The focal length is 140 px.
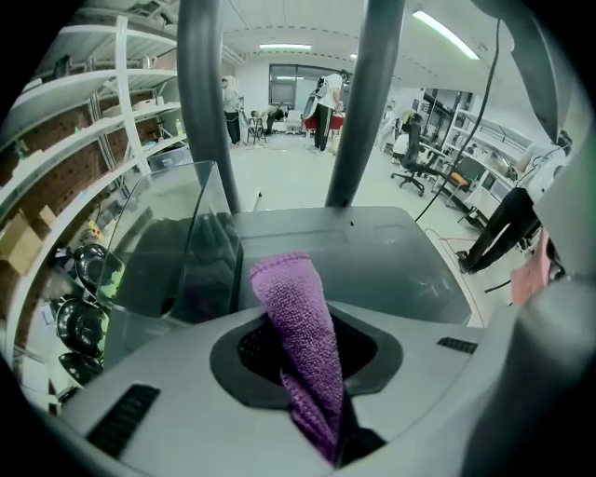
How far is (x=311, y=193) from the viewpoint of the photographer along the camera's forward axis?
5.207ft

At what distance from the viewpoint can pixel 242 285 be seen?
5.17 inches

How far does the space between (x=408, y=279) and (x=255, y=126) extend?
14.590ft

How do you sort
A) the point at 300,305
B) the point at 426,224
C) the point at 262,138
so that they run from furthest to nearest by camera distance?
1. the point at 262,138
2. the point at 426,224
3. the point at 300,305

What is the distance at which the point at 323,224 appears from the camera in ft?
0.64

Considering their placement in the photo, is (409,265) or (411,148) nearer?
(409,265)

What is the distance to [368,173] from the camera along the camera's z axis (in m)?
2.27

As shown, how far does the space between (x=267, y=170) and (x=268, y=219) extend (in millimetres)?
2087

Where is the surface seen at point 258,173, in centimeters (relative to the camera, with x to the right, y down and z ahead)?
(-60.1, -88.3, 188.0)

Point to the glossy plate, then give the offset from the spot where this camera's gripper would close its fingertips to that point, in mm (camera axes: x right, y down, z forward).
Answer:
(391,260), offset (110, -21, 54)

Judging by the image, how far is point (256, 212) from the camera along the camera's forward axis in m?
0.20

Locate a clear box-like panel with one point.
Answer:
(178,242)

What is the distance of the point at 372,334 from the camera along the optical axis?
5.7 centimetres

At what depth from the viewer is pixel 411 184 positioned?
2.24 m

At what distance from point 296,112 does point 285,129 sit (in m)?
0.76

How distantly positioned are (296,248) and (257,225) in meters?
0.06

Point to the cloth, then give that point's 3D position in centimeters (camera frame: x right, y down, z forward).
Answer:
(301,327), at (0.0, 5.1, 7.0)

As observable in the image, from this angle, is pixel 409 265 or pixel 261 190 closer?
pixel 409 265

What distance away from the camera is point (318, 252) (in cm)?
16.6

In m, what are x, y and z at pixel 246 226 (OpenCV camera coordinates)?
(-0.073, -0.012, 0.182)
